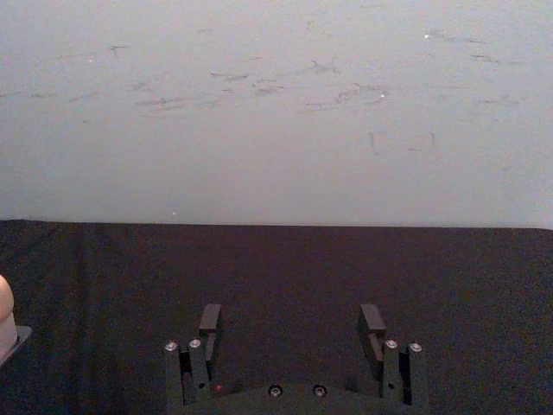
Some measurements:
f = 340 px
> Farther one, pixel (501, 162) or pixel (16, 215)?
pixel (16, 215)
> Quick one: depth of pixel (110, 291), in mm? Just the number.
359
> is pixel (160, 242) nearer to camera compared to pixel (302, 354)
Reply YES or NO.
NO
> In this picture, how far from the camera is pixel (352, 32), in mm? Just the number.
318
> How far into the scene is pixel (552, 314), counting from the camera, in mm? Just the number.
301
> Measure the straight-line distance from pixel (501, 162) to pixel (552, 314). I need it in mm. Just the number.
154
